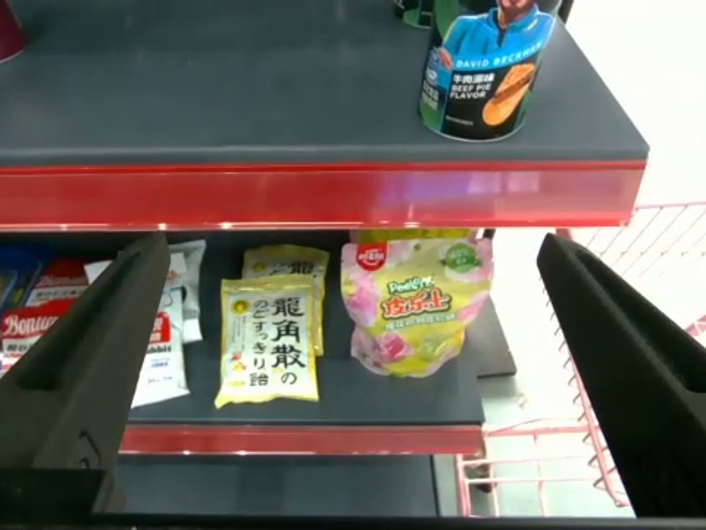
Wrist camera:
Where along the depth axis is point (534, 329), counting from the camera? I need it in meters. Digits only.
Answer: 1.401
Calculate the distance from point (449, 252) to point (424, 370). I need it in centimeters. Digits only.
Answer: 22.0
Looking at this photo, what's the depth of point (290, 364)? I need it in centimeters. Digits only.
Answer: 69.0
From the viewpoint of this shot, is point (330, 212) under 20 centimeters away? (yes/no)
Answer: No.
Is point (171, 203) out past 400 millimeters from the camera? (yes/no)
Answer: No.
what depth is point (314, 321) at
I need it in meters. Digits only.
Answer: 0.727
